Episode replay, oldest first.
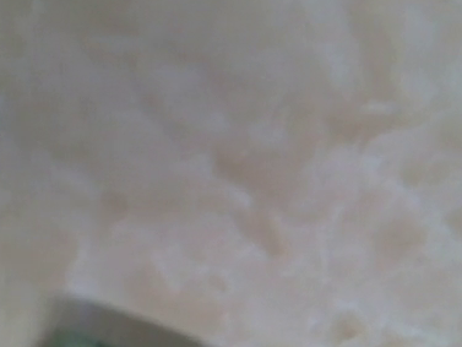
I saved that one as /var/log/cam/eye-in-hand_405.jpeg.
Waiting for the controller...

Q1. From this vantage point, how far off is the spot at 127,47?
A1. ~0.197 m

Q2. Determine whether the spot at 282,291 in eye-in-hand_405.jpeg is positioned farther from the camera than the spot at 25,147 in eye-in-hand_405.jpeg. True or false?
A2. true

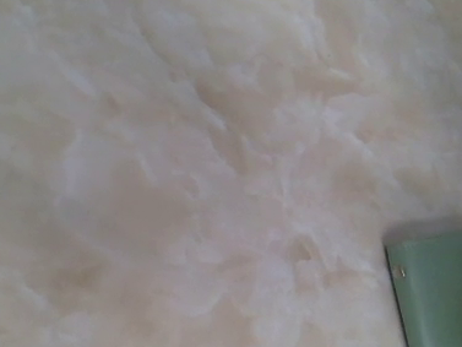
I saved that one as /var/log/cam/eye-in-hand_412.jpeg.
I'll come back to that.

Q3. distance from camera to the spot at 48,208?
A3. ~0.206 m

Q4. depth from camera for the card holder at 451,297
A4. ~0.266 m

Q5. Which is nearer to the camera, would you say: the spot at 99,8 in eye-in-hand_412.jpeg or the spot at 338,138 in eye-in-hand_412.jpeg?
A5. the spot at 99,8 in eye-in-hand_412.jpeg

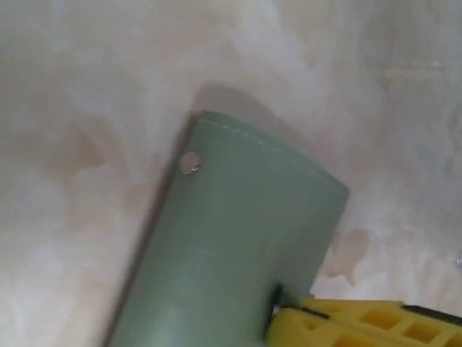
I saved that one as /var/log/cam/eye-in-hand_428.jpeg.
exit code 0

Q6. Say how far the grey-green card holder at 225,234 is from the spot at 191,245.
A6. ~0.011 m

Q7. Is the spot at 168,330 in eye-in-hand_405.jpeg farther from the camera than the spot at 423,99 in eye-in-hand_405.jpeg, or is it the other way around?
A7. the spot at 423,99 in eye-in-hand_405.jpeg

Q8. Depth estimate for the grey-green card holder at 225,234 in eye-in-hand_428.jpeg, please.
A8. ~0.141 m

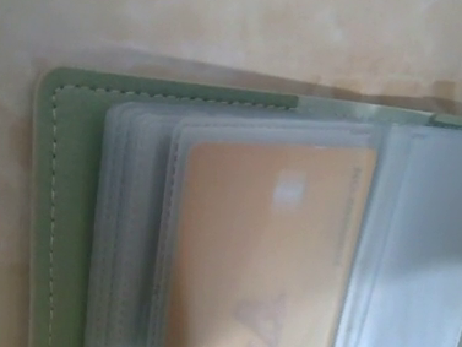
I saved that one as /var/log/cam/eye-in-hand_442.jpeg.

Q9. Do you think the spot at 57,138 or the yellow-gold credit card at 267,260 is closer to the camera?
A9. the spot at 57,138

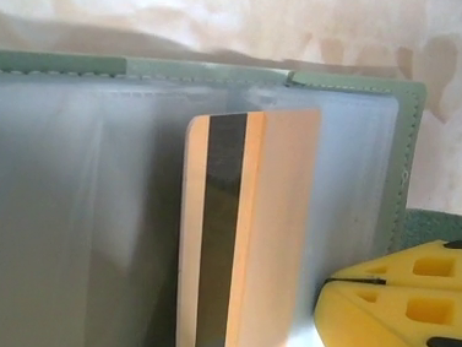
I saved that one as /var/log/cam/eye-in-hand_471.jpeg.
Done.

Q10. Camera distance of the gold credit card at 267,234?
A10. ~0.110 m

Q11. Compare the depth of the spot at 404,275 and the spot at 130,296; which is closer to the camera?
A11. the spot at 130,296

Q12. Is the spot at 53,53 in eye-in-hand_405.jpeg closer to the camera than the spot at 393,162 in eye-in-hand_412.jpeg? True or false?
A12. true

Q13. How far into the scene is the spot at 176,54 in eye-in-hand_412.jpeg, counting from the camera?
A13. ~0.250 m

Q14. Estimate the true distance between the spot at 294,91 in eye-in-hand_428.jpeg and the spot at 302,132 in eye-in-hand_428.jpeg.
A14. ~0.017 m

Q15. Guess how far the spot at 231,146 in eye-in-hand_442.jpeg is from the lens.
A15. ~0.098 m

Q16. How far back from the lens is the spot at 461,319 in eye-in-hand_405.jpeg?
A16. ~0.253 m

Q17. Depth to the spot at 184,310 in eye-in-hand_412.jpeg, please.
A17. ~0.220 m

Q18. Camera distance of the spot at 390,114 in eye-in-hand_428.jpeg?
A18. ~0.227 m

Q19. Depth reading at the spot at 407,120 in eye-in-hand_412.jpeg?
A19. ~0.304 m

